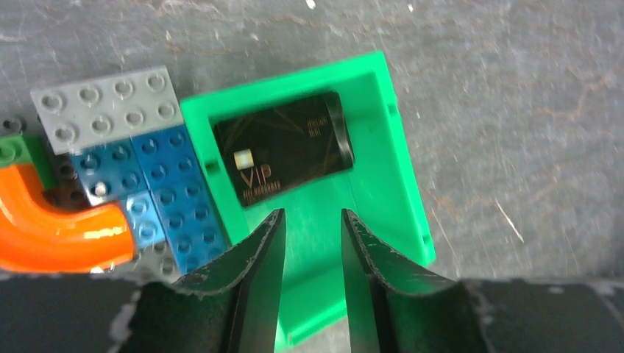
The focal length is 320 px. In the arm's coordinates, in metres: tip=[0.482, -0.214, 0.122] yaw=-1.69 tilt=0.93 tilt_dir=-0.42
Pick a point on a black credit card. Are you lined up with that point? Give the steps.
Black credit card: pixel (285, 143)
Going straight down, the gripper lands at: (275, 204)
Error right in the picture ≈ 0.006 m
Error up in the picture ≈ 0.041 m
Picture right, in the arm's axes = (cos(yaw), sin(yaw)) = (cos(-1.69), sin(-1.69)) = (-0.119, -0.993)
Picture up, in the arm's axes = (-sin(yaw), cos(yaw)) = (0.993, -0.119)
Move = error right × picture right + error up × picture up = 0.006 × (-0.119, -0.993) + 0.041 × (0.993, -0.119) = (0.040, -0.011) m
Goal = tip + move = (0.482, -0.214) + (0.040, -0.011) = (0.522, -0.225) m
Distance to move = √(0.040² + (-0.011)²) = 0.041 m
Lined up (within 0.02 m)? 0.041 ≥ 0.02, so no
